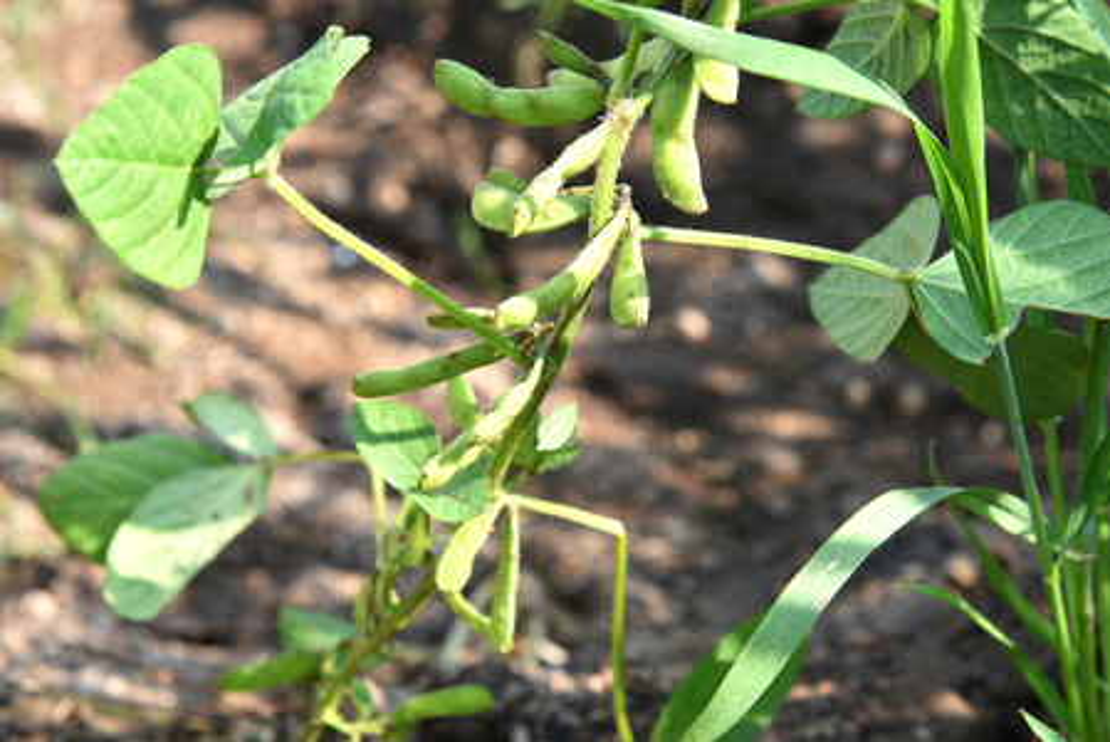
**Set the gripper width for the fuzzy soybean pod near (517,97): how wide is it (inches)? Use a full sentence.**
The real width of the fuzzy soybean pod near (517,97) is roughly 0.4 in.

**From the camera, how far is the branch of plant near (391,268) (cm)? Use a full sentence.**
The camera is separated from the branch of plant near (391,268) by 52.5 cm.

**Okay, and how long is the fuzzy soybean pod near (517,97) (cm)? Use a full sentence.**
The length of the fuzzy soybean pod near (517,97) is about 4.5 cm.

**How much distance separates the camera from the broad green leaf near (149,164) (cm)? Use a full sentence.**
The broad green leaf near (149,164) appears at a camera distance of 50.1 cm.

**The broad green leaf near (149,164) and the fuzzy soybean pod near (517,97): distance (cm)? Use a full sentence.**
A straight line from the broad green leaf near (149,164) to the fuzzy soybean pod near (517,97) would be 10.1 cm long.

